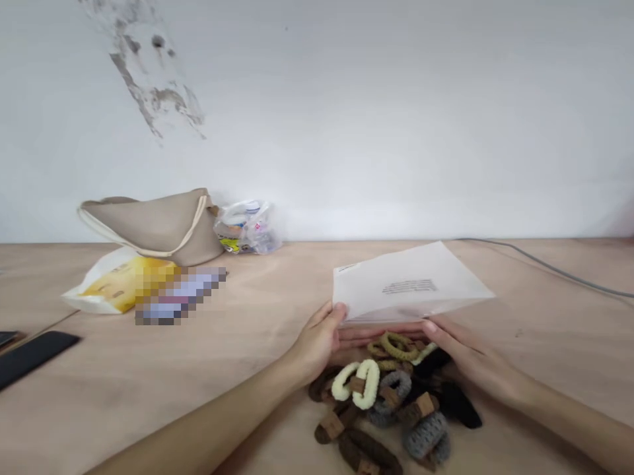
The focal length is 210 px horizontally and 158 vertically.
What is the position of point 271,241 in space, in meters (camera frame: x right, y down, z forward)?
(-0.115, 0.015, 0.557)

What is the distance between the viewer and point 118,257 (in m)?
0.46

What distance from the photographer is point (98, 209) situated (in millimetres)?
478

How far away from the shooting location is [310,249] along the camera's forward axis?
0.56 m

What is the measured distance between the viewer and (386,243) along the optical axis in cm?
53.4

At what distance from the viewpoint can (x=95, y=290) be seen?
0.40 m

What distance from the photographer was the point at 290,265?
495 millimetres

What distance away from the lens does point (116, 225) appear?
48.4 cm

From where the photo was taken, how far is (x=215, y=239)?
556 millimetres

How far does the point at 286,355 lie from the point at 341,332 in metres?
0.08

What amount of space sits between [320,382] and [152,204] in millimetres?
544

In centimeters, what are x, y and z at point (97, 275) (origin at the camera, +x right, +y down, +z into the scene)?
(-39.4, 9.3, 41.2)

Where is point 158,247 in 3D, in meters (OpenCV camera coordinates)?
(-0.351, 0.029, 0.498)

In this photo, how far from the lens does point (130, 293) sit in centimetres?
41.8
